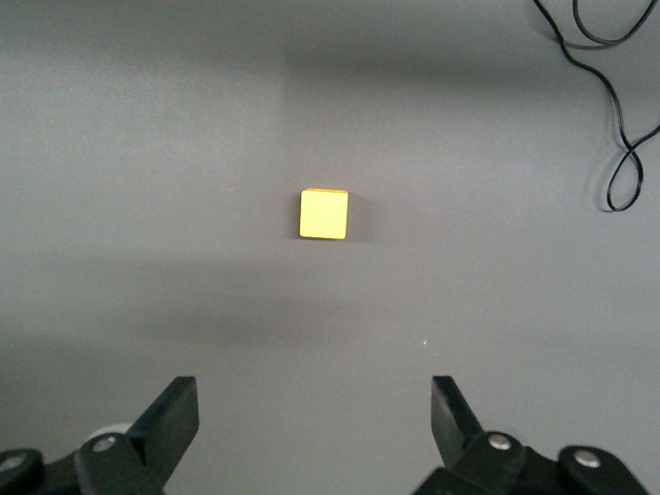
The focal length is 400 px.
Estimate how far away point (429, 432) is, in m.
0.539
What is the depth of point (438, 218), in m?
0.486
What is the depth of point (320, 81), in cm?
45.9
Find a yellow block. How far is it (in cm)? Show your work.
Location: (324, 206)
Endpoints: (323, 237), (325, 189)
Apparent span = √((325 − 323)² + (237 − 189)²) = 48 px
Real span ≈ 5.3 cm
Depth = focal length × real span ÷ apparent span = 400 × 5.3 ÷ 48 = 44.2 cm
